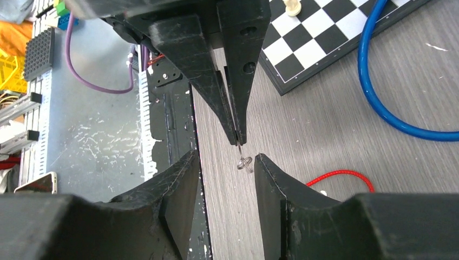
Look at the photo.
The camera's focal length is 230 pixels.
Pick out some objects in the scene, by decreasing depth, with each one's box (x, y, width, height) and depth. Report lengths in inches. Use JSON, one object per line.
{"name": "yellow plastic basket", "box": [0, 56, 27, 37], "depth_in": 77.9}
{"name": "dark gray foam block", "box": [24, 28, 31, 53], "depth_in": 28.1}
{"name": "blue plastic block", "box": [57, 14, 21, 16], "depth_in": 26.9}
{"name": "black and white chessboard", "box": [260, 0, 168, 95], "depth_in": 14.3}
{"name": "blue cable", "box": [358, 0, 101, 141], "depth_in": 12.2}

